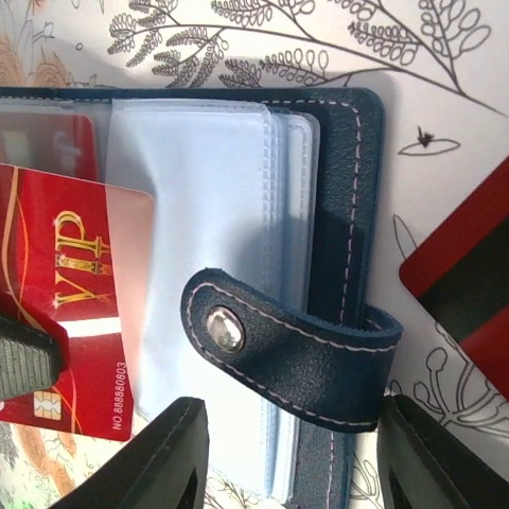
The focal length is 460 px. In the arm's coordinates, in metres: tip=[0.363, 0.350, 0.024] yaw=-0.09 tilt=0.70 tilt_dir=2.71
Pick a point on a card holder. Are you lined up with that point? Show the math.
Card holder: at (311, 363)
Going straight down, the gripper lands at: (334, 394)
Error right in the image ≈ 0.007 m (measured in the arm's xy plane; from this camera angle, the point appears left of the landing spot)
Error up in the image ≈ 0.018 m
Image right, in the arm's axes = (cos(yaw), sin(yaw)) = (cos(-0.09), sin(-0.09)) = (0.996, -0.090)
Image up, in the arm's axes = (-sin(yaw), cos(yaw)) = (0.090, 0.996)
Move = error right * image right + error up * image up = 0.007 * (0.996, -0.090) + 0.018 * (0.090, 0.996) = (0.009, 0.017) m
Goal = tip + move = (0.363, 0.350) + (0.009, 0.017) = (0.372, 0.367) m
Distance to move = sqrt(0.009^2 + 0.017^2) = 0.019 m
Lined up (within 0.02 m)? 0.019 < 0.02, so yes
